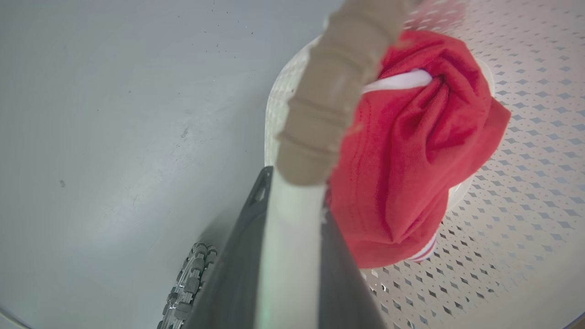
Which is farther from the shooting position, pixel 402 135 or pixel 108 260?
pixel 108 260

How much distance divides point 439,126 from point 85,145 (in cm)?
54.1

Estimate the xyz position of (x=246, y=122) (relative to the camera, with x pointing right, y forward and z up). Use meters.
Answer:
(-0.090, 0.441, 0.068)

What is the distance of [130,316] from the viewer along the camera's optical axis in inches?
19.36

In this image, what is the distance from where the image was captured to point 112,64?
38.6 centimetres

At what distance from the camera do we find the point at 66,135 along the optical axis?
39.4 cm

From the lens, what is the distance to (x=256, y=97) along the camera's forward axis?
1.415ft

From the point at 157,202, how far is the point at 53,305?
0.35 meters

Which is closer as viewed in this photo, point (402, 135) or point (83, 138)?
point (402, 135)

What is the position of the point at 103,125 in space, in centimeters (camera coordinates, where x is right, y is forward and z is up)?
(-34.3, 39.9, 5.8)

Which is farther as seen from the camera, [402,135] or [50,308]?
[50,308]

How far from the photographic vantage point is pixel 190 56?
1.320ft

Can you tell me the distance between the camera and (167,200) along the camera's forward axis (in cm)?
44.7

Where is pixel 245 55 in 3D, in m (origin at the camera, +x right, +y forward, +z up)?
(-0.086, 0.413, 0.188)

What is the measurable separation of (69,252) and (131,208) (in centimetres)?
16.6

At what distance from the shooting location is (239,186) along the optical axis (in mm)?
476

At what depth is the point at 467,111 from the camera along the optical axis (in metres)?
0.13

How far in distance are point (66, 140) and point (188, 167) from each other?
0.22 metres

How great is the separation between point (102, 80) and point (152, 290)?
0.45 meters

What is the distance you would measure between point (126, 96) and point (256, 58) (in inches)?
9.53

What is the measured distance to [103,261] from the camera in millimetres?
451
